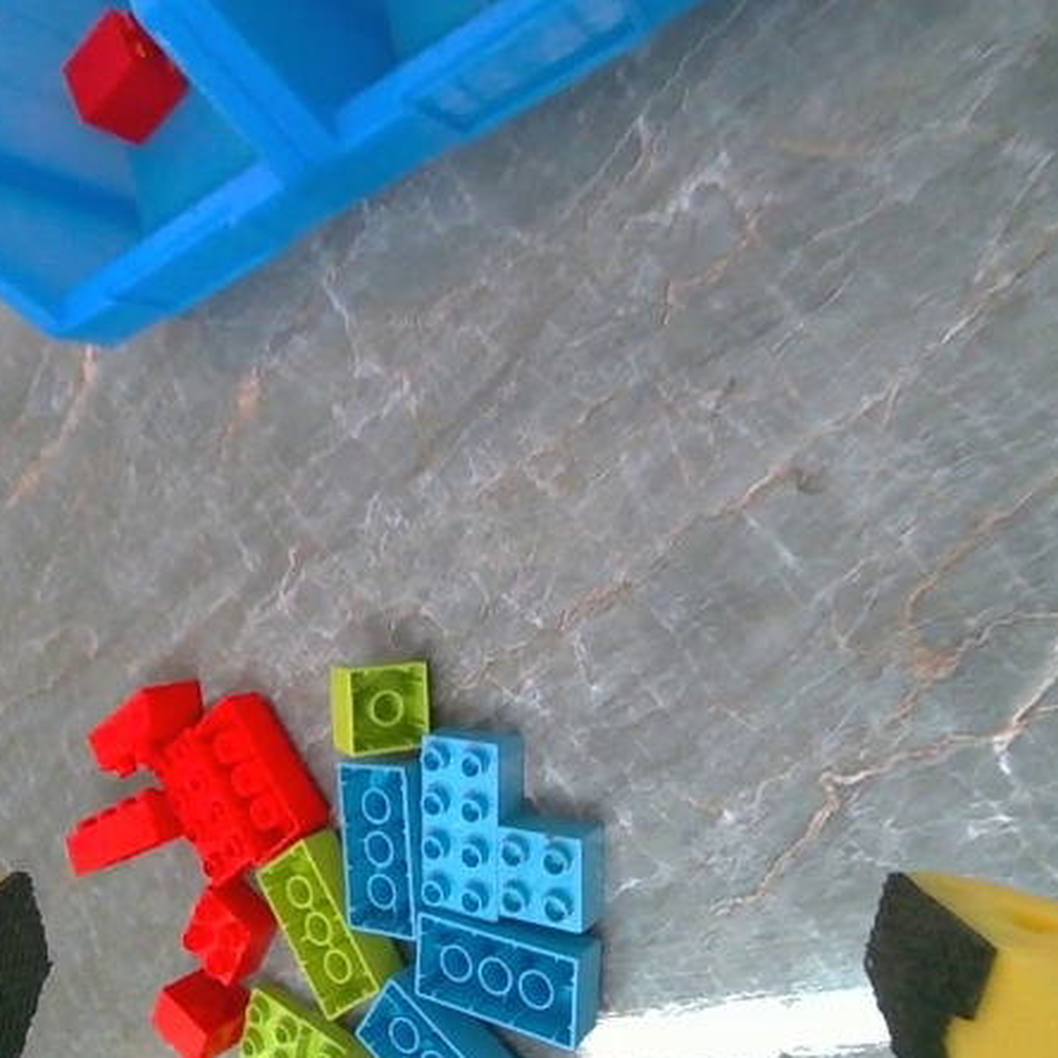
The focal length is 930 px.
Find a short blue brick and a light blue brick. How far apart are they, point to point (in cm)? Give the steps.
Short blue brick: pixel (523, 978), depth ≈ 31.5 cm
Light blue brick: pixel (470, 768), depth ≈ 32.7 cm
Gap in the image plane ≈ 7.1 cm
Depth gap = 32.7 - 31.5 = 1.2 cm
Straight-line distance = sqrt(gap in the image plane^2 + depth gap^2) = sqrt(7.1^2 + 1.2^2) = 7.2 cm
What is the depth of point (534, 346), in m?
0.332
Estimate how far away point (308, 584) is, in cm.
39.1
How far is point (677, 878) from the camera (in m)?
0.308
